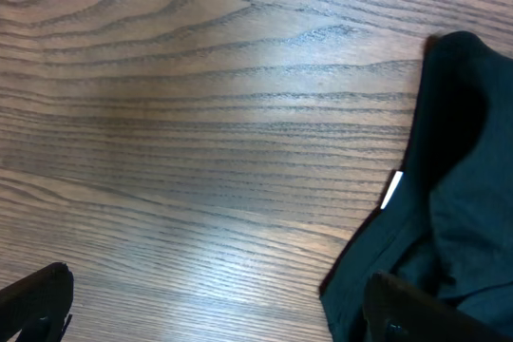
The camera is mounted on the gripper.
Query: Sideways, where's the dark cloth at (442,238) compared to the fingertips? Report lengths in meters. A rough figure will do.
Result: Looks like 0.15 m right.
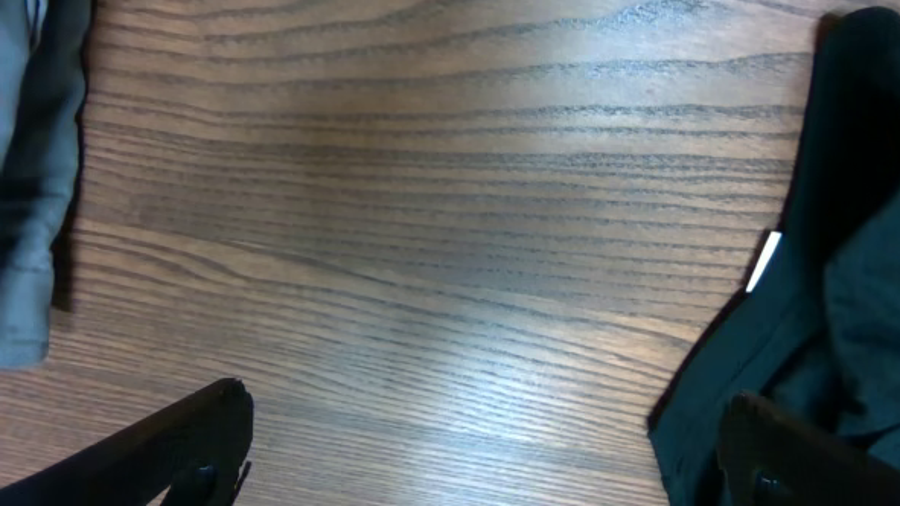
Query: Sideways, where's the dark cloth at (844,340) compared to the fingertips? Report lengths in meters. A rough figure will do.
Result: Looks like 0.14 m right.
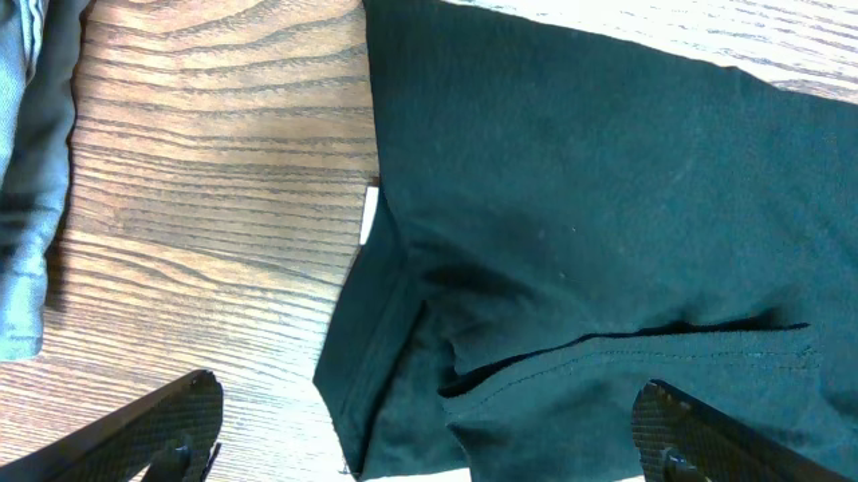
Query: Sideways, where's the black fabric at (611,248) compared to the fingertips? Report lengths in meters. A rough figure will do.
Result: Looks like 0.08 m right.
